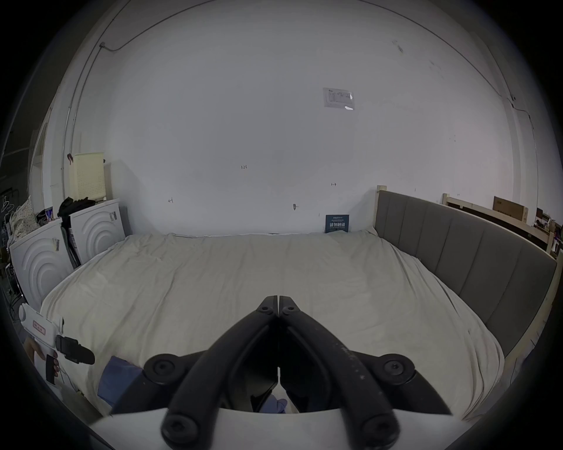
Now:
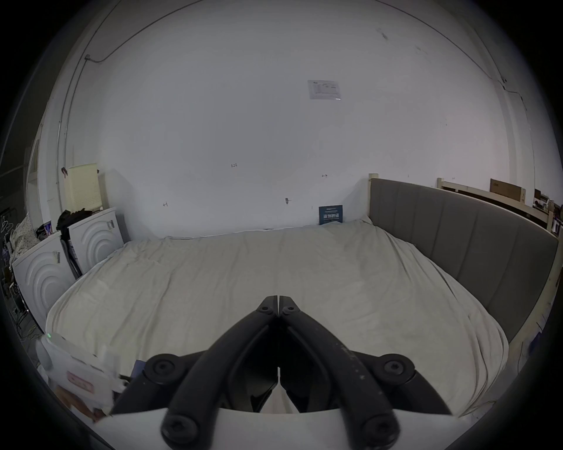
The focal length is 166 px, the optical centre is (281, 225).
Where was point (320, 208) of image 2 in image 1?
[327, 216]
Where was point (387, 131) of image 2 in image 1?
[397, 144]
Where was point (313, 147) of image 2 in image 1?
[325, 155]
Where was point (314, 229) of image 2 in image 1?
[320, 237]
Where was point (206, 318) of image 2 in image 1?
[212, 322]
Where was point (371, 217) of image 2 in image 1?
[376, 228]
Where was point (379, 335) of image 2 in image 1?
[384, 346]
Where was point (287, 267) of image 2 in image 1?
[294, 274]
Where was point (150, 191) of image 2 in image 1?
[157, 186]
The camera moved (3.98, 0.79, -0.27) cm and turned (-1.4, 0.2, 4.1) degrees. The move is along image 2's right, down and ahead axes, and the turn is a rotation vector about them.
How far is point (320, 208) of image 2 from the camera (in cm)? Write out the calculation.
In image 1: (327, 216)
Lens distortion: small
Corrected for the turn = (327, 216) rotated by (1.4, -0.2, -4.1) degrees = (326, 209)
Shift in x = 326 - 320 = 6 px, too small to triangulate
Depth by eye ≈ 116.9 cm
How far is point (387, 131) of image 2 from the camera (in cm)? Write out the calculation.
In image 1: (397, 144)
Lens distortion: too large to triangulate
Depth by eye ≈ 97.7 cm
